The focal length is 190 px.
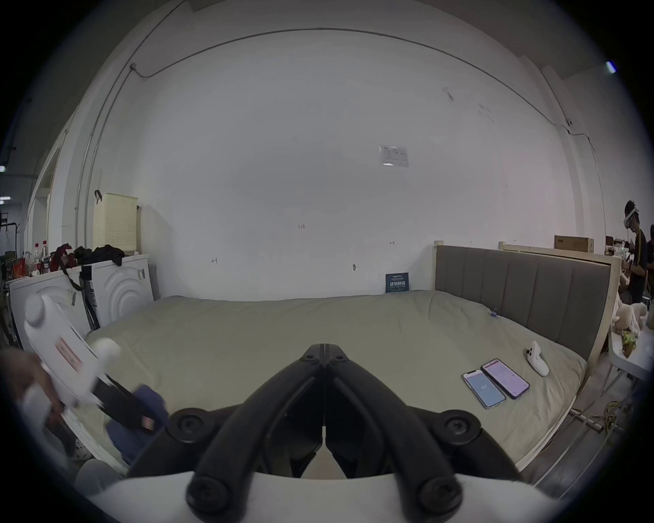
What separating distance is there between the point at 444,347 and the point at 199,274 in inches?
58.63

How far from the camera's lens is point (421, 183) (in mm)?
1226

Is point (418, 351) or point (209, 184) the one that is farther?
point (209, 184)

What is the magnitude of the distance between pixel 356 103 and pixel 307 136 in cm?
49.0

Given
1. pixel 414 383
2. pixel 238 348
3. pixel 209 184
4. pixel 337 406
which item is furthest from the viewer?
pixel 209 184

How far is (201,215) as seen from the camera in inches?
46.08

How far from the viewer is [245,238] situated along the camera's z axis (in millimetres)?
1205

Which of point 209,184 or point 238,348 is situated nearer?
point 238,348

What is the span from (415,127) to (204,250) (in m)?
1.834

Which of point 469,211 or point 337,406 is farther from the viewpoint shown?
point 469,211

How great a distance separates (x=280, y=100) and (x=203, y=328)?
158.1 cm

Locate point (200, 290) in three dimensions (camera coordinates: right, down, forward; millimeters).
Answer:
(-927, 213, 1218)

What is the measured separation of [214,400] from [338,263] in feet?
3.385

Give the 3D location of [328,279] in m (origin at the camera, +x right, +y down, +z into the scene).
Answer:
(0.011, 0.114, 1.258)

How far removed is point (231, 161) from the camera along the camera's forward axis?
1.144 metres

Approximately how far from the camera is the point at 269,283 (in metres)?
1.238

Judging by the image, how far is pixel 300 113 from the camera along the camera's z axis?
1.133 meters

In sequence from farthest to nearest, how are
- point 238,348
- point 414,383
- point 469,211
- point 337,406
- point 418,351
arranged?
point 469,211
point 238,348
point 418,351
point 414,383
point 337,406

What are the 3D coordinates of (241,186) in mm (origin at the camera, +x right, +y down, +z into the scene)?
(-583, -510, 1170)

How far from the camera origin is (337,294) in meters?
1.270

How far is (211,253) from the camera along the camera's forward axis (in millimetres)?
1200

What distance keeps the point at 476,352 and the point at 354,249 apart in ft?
3.046

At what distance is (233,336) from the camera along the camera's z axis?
0.668m
